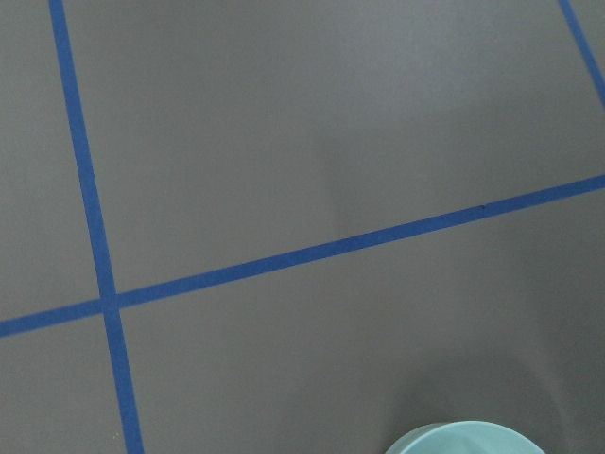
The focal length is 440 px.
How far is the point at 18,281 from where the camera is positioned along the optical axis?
0.285m

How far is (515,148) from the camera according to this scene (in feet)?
1.096

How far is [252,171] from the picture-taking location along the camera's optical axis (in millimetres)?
312

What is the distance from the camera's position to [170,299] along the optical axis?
0.292m

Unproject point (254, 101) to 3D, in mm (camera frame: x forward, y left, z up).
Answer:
(322, 35, 93)

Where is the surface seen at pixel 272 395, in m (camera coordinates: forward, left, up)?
(0.287, 0.019, -0.109)

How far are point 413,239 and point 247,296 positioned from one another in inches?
4.89

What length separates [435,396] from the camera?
0.972 feet

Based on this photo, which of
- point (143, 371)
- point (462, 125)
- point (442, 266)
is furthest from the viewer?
point (462, 125)

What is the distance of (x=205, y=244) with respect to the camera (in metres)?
0.300

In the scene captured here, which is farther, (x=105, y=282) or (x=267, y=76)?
(x=267, y=76)

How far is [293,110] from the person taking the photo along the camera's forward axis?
32.3cm

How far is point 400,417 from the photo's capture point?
0.292 metres

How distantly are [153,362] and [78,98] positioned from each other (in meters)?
0.191

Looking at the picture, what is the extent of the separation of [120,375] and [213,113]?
0.189 meters

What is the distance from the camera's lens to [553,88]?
347 millimetres

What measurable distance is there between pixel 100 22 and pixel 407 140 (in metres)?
0.243

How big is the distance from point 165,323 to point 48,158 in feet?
0.457

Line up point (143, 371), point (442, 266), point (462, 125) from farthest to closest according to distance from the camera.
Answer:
point (462, 125) > point (442, 266) > point (143, 371)

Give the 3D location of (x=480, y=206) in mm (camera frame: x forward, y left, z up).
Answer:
(323, -131, 16)

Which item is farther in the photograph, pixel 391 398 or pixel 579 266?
pixel 579 266

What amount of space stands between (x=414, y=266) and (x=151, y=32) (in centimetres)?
25.7
